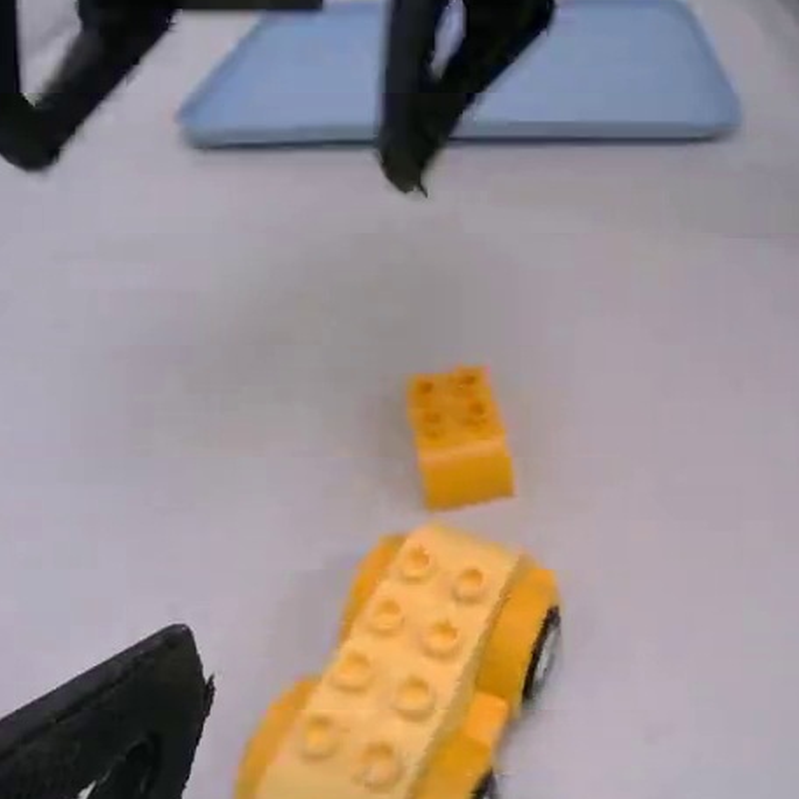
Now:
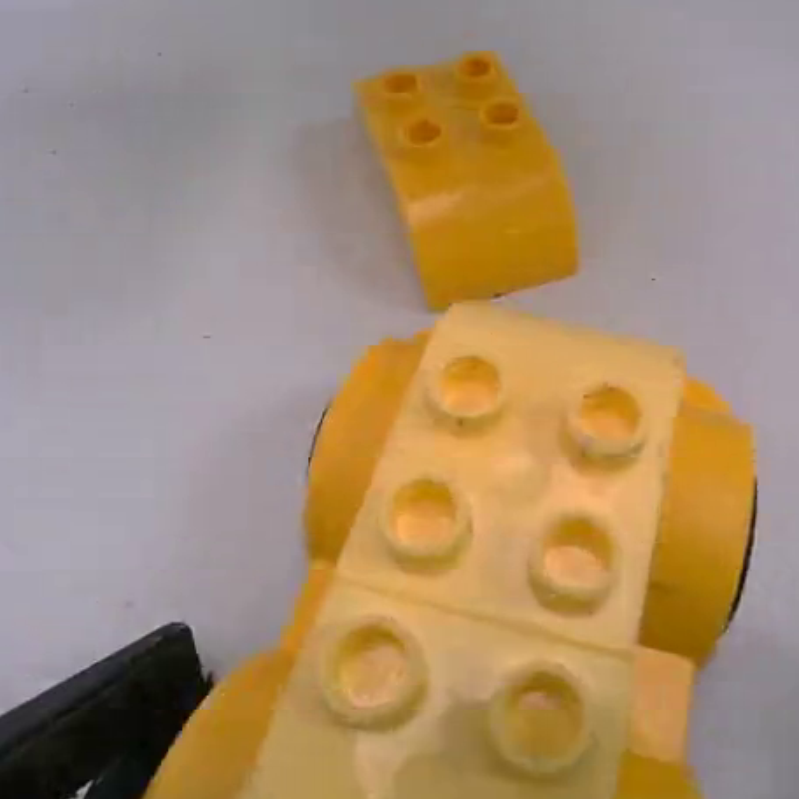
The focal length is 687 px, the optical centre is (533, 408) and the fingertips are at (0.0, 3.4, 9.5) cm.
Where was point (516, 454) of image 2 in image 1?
[429, 593]
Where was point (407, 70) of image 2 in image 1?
[429, 379]
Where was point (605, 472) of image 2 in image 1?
[465, 604]
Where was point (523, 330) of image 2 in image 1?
[447, 539]
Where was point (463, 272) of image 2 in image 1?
[447, 492]
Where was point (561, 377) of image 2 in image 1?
[461, 560]
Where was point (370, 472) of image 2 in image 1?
[369, 598]
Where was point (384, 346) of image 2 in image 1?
[390, 536]
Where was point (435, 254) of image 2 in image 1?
[433, 483]
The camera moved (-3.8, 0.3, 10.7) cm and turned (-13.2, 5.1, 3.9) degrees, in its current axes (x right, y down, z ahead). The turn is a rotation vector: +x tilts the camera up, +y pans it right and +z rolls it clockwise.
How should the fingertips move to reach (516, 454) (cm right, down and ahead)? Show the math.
In image 1: (429, 593)
Lens distortion: small
With the camera's turn undone = (429, 593) rotated by (13.2, -5.1, -3.9) degrees = (377, 441)
Shift in x = 377 − 516 = -139 px
Pixels from centre = 377 − 533 = -156 px
Depth = (focal length × move right − pixels from centre × move ahead) / shift = (687 × (-3.8) − (-156) × 10.7) / (-139) = (-2610.6 − (-1669.2)) / (-139) = -941.4 / (-139) = 6.8 cm
Right of the camera = (x − centre x) × depth / focal length = (516 − 533) × 6.8 / 687 = -0.2 cm
Down from the camera = (y − centre y) × depth / focal length = (454 − 408) × 6.8 / 687 = 0.5 cm
From the fingertips = (right, down, depth) − fingertips = (-0.2, 0.5, 6.8) − (0.0, 3.4, 9.5) = (-0.2, -2.9, -2.7) cm
Would the fingertips close on that exact spot? no
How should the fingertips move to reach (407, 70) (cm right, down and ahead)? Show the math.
In image 1: (429, 379)
Lens distortion: small
With the camera's turn undone = (429, 379) rotated by (13.2, -5.1, -3.9) degrees = (353, 224)
Shift in y = 224 − 70 = 154 px
Pixels from centre = 224 − 408 = -184 px
Depth = (focal length × move down − pixels from centre × move ahead) / shift = (687 × 0.3 − (-184) × 10.7) / 154 = (206.1 − (-1968.8)) / 154 = 2174.9 / 154 = 14.1 cm
Right of the camera = (x − centre x) × depth / focal length = (407 − 533) × 14.1 / 687 = -2.6 cm
Down from the camera = (y − centre y) × depth / focal length = (70 − 408) × 14.1 / 687 = -6.9 cm
From the fingertips = (right, down, depth) − fingertips = (-2.6, -6.9, 14.1) − (0.0, 3.4, 9.5) = (-2.6, -10.3, 4.6) cm
Would the fingertips close on that exact spot? no
